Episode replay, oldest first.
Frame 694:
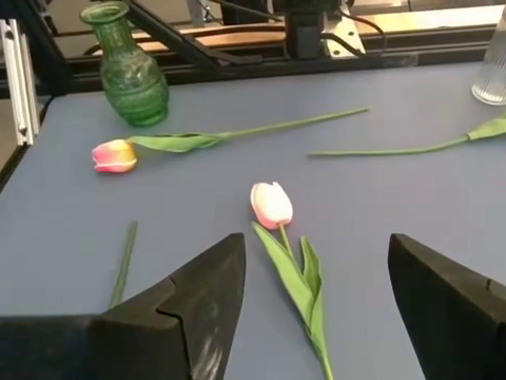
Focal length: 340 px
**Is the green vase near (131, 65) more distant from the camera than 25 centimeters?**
yep

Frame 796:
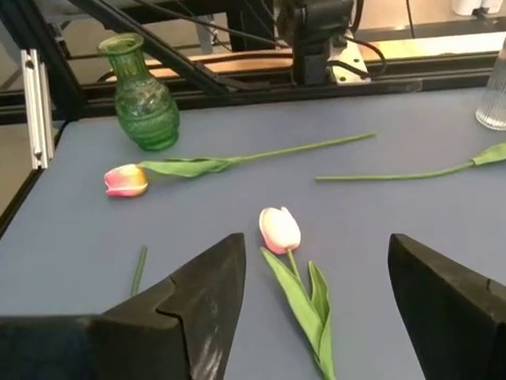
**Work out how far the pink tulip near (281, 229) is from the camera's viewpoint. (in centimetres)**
~31.9 centimeters

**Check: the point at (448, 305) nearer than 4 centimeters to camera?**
nope

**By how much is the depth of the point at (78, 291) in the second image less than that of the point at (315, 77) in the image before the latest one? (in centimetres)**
14.7 centimeters

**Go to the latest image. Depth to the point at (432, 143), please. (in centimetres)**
~40.3 centimeters

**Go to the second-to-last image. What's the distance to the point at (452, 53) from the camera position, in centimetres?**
~46.0 centimeters

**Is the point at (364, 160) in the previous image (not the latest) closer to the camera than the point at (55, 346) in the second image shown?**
nope

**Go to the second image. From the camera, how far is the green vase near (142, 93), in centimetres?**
~41.3 centimeters

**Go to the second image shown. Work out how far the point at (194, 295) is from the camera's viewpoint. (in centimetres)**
~6.7 centimeters

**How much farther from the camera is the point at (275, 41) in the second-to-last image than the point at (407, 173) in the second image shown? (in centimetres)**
14.8 centimeters

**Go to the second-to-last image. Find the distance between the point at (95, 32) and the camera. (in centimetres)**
~37.7 centimeters

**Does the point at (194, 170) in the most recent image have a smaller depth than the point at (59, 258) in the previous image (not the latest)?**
nope

